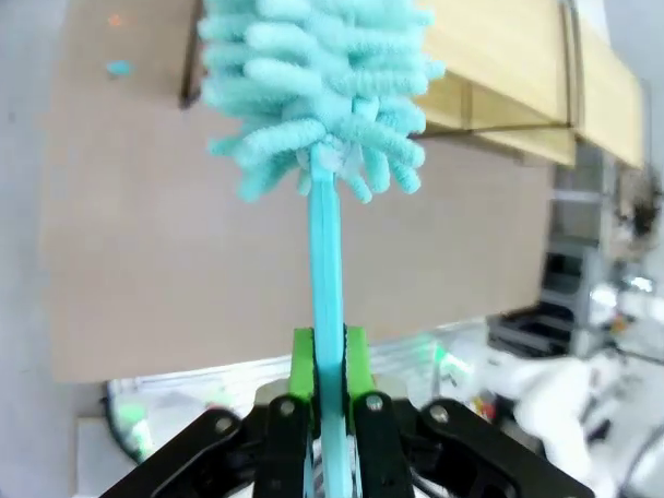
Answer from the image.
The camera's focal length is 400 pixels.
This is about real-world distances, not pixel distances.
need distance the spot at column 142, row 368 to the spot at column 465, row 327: ~91.6 cm
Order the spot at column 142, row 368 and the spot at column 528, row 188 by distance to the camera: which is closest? The spot at column 142, row 368
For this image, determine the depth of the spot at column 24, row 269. ~99.0 cm
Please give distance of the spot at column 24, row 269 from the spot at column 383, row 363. ~113.2 cm
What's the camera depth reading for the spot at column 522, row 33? ~37.8 cm
